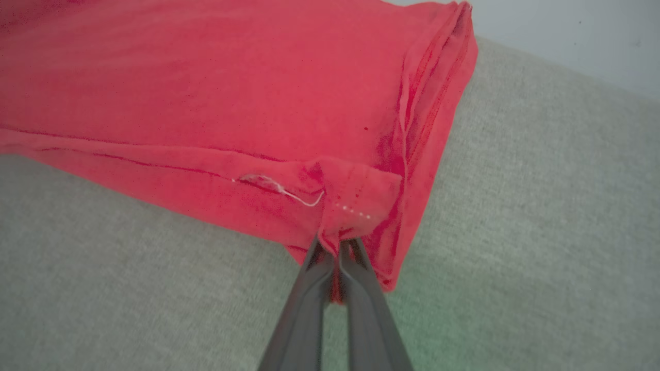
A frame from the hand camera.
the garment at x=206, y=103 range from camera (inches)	6.1
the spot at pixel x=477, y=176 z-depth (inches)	5.9
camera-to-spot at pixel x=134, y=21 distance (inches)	7.0
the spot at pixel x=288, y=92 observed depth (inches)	6.1
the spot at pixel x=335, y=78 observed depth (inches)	6.1
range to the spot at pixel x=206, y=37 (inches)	6.7
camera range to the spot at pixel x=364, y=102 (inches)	5.9
